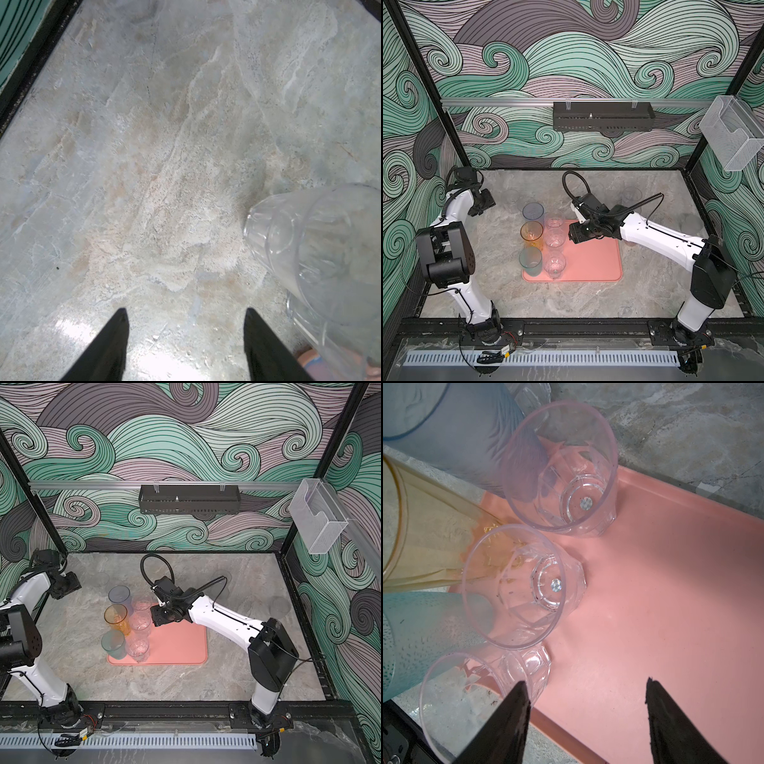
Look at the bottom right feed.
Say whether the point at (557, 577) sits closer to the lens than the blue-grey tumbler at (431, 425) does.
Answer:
no
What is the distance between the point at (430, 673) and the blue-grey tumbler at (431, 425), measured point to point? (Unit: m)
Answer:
Looks like 0.167 metres.
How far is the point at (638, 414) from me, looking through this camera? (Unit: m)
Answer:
Estimated at 0.221 metres.
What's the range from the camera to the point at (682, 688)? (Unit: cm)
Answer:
It's roughly 20.3 centimetres from the lens.
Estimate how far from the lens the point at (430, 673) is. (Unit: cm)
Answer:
About 17.9 centimetres.
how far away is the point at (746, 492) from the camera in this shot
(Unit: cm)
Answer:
The depth is 19.2 centimetres.
